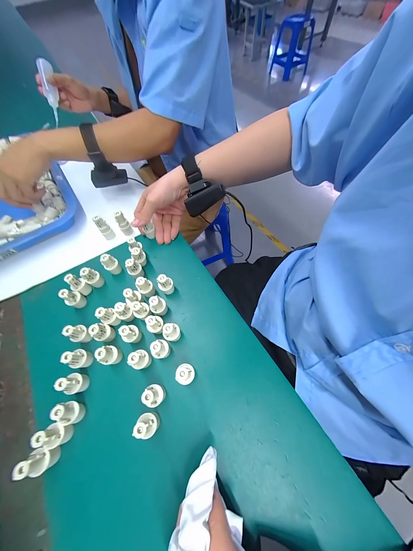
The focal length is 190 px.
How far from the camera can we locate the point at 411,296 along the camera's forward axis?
0.524ft

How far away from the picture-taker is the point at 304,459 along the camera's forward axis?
0.209 meters

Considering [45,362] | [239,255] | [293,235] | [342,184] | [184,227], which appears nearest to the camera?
[342,184]

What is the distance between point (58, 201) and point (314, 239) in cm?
109.9

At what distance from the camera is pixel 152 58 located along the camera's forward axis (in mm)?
314

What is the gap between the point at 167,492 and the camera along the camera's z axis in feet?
0.669

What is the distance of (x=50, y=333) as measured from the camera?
0.300 metres

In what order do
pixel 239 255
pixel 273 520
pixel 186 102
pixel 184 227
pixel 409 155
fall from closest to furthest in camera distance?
1. pixel 409 155
2. pixel 273 520
3. pixel 186 102
4. pixel 184 227
5. pixel 239 255

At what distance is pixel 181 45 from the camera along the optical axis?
314mm

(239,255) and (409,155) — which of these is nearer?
(409,155)

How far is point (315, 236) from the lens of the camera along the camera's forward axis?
3.306 feet

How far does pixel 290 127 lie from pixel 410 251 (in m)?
0.236

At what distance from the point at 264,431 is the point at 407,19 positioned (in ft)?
1.273

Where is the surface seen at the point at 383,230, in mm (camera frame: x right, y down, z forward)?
(168, -43, 176)

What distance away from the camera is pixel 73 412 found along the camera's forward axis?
224mm

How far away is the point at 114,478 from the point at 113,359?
126 millimetres

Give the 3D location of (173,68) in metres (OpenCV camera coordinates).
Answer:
(-0.057, -0.360, 0.323)

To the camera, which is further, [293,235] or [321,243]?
[293,235]

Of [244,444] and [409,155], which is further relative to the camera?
[244,444]

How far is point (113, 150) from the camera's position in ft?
1.152

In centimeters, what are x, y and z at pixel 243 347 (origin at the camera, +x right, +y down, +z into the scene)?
(5.5, 10.7, 27.7)

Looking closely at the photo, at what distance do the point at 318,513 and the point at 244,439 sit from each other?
91 mm
